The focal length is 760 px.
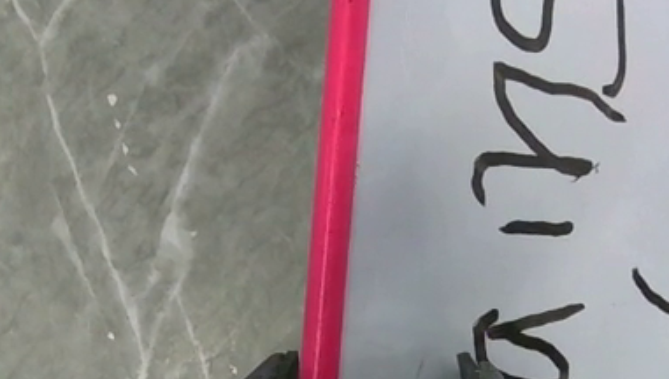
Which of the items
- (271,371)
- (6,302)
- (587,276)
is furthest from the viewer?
(6,302)

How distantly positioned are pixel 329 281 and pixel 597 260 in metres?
0.073

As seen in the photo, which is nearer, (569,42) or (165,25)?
(569,42)

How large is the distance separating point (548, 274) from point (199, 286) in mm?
183

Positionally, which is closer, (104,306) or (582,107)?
(582,107)

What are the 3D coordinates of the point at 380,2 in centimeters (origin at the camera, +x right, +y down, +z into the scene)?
(0.9, -3.4, 14.3)

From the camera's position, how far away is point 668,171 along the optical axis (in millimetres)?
188

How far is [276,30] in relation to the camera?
33.0 cm

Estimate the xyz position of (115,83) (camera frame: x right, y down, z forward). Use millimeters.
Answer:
(-87, -42, 324)

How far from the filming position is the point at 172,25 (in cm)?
32.9

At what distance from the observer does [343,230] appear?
13.2 centimetres

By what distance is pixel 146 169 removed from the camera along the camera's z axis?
0.319 metres

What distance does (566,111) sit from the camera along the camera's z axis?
0.551ft

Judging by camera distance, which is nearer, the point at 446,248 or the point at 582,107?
the point at 446,248

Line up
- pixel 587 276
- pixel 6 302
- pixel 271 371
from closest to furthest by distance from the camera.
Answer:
pixel 271 371 → pixel 587 276 → pixel 6 302

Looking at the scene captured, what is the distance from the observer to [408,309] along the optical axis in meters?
0.138

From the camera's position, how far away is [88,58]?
1.067 feet

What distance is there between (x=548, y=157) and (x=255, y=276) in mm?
174

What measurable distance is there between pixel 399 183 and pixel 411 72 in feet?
0.070

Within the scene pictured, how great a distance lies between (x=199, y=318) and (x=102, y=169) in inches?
2.80

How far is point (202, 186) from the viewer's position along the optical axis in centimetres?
31.8

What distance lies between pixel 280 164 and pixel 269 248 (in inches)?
1.38

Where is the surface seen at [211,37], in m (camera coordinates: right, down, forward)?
(-0.049, -0.061, 0.329)
